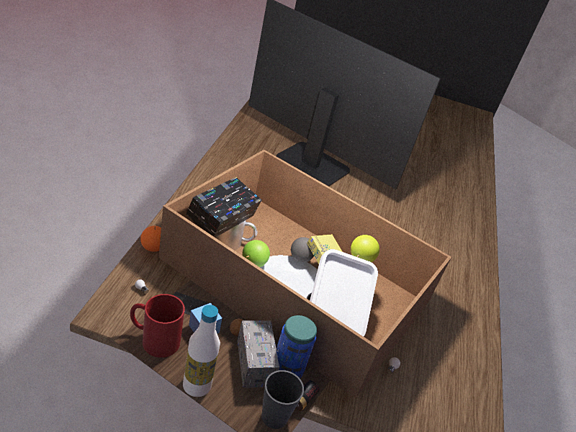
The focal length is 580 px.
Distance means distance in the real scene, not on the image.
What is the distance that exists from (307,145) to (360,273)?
636mm

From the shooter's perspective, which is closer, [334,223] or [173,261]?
[173,261]

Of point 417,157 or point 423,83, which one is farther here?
point 417,157

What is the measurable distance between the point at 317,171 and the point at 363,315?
2.241ft

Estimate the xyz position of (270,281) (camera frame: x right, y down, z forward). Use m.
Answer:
(-0.039, 0.144, 1.266)

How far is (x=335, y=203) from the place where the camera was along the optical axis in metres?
1.579

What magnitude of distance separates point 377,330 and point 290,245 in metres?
0.348

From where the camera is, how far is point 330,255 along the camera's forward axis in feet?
4.591

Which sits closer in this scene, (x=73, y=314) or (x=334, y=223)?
(x=334, y=223)

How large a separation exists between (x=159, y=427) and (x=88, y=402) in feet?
0.777

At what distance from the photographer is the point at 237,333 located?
1308mm

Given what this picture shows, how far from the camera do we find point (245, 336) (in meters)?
1.245

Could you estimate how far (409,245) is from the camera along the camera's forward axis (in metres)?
1.496

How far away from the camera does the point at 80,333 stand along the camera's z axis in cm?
127.9

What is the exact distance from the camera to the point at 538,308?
8.464ft

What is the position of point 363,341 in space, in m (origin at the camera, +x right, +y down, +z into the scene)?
(0.154, 0.256, 1.176)

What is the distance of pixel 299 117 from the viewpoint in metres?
1.911
